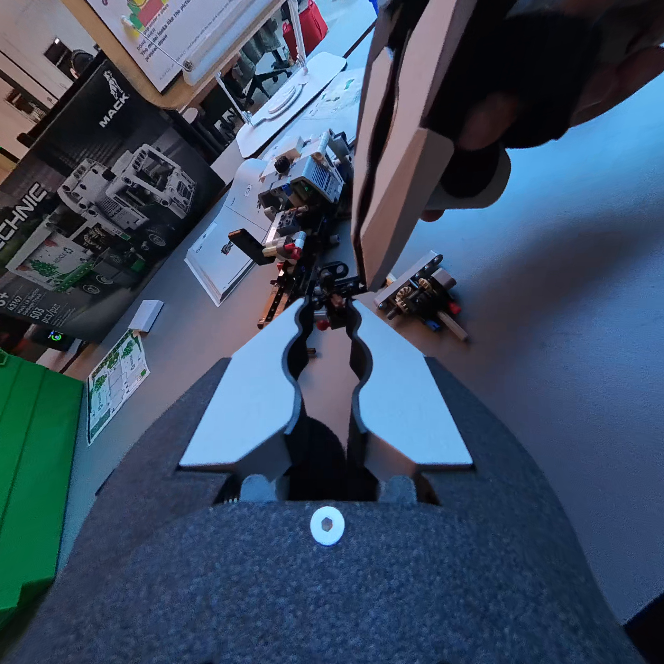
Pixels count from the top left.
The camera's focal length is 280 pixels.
measured depth of point column 269, row 90:
127.9 inches.
point column 255, row 411 vs point column 313, row 111 farther:
Point column 313, row 111.
camera depth of point column 128, row 28:
14.0 inches.
lens-to-point column 620, row 353 distance:
4.9 inches.
point column 125, row 119 depth from viewpoint:
15.0 inches.
sensor-to-point column 146, row 417 distance:
11.9 inches.
Distance (point column 620, row 353, point column 313, row 111):
18.8 inches.
line length point column 269, row 90 to point column 146, row 417:
164.3 inches.
